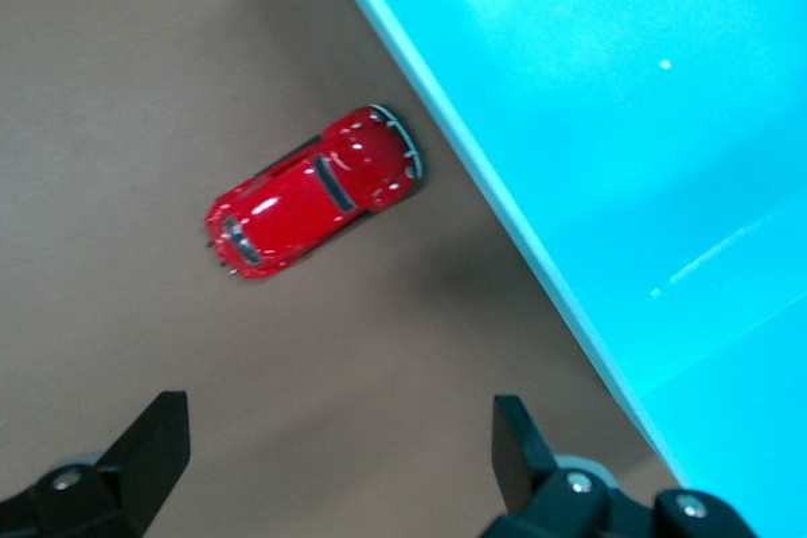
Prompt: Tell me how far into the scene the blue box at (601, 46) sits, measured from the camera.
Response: About 259 mm.

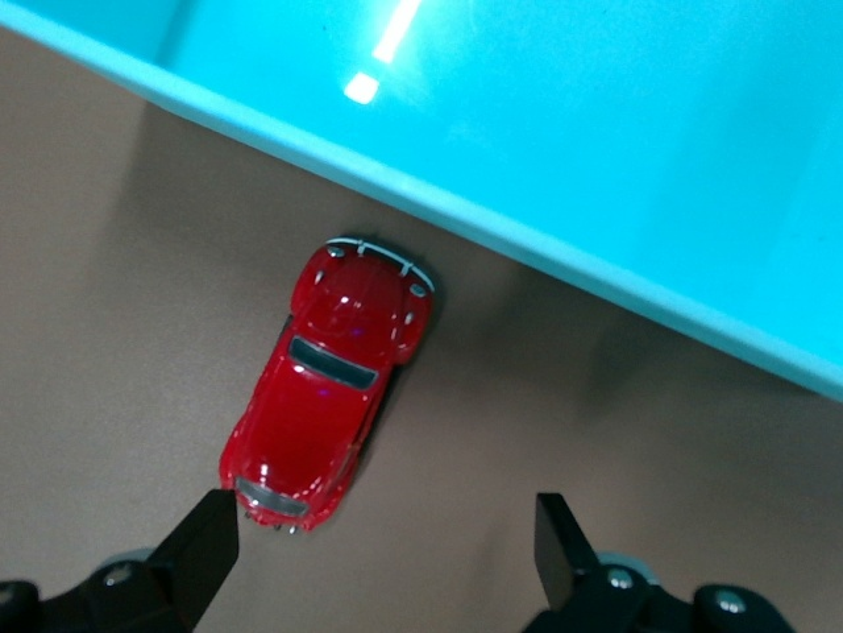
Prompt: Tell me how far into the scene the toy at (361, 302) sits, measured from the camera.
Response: About 172 mm.

